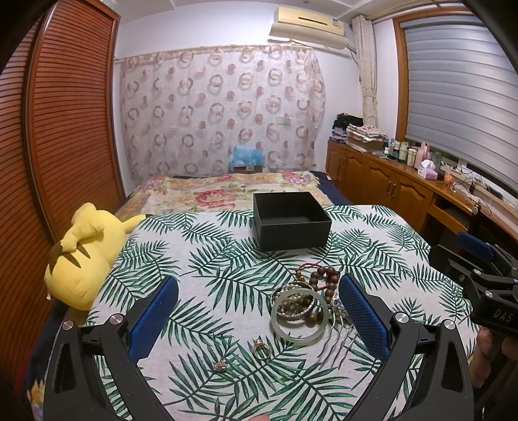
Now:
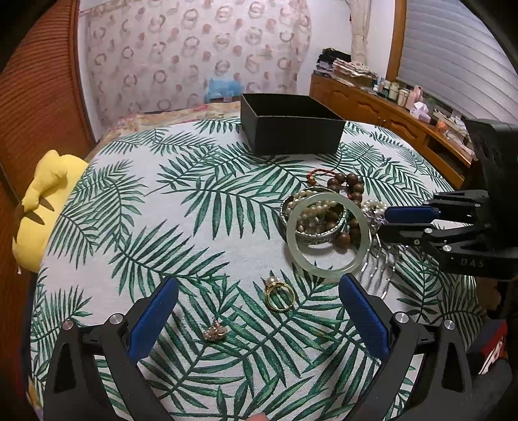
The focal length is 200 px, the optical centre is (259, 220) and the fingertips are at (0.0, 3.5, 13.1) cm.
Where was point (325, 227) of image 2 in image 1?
[301, 310]
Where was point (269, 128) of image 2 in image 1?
[270, 235]
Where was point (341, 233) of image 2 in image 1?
[310, 314]
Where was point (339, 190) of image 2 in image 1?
[318, 281]
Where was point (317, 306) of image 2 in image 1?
[285, 359]
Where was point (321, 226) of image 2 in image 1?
[298, 308]
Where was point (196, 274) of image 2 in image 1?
[213, 333]
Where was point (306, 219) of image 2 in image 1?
[286, 304]
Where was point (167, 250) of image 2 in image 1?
[195, 317]
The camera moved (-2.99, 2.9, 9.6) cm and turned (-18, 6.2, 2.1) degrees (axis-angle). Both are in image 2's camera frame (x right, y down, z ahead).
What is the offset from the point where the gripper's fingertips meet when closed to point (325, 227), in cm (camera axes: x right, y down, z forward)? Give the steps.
Match in image 1: (301, 310)
Lens distortion: small
Corrected for the turn = (301, 310) rotated by (18, -6.2, -2.1) degrees = (278, 240)
Shift in x = 278 - 325 = -47 px
Pixels from centre = 278 - 259 = 19 px
Depth = (focal length * move right - pixels from centre * move ahead) / shift = (200 * (-2.99) - 19 * 9.6) / (-47) = (-598 - 182.4) / (-47) = -780.4 / (-47) = 16.6 cm
Right of the camera ~ 5.8 cm
Down from the camera ~ 0.6 cm
Offset = (right, down, depth) - fingertips = (5.8, 0.6, 16.6) - (0.0, 3.5, 13.1) = (5.8, -2.9, 3.5) cm
Would closing now pinch that exact spot? no
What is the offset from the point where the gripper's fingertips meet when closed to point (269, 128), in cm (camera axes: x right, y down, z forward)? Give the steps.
Match in image 1: (270, 235)
Lens distortion: too large to triangulate
Depth ~ 22.2 cm
Right of the camera ~ 1.2 cm
Down from the camera ~ -11.1 cm
Offset = (right, down, depth) - fingertips = (1.2, -11.1, 22.2) - (0.0, 3.5, 13.1) = (1.2, -14.6, 9.1) cm
Would closing now pinch that exact spot? no
